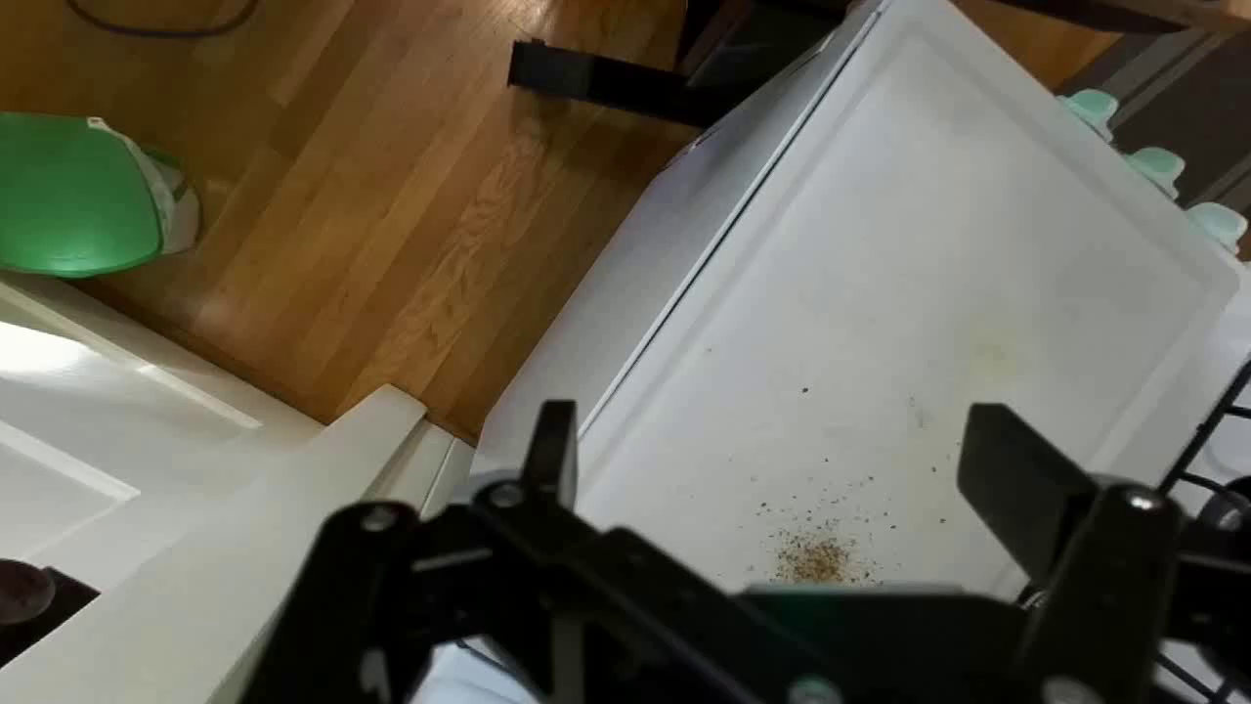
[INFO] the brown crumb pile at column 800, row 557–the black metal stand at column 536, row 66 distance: 1089 mm
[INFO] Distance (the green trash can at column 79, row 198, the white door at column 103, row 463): 487 mm
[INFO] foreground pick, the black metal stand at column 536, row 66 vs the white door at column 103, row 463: the white door
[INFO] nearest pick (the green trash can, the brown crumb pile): the brown crumb pile
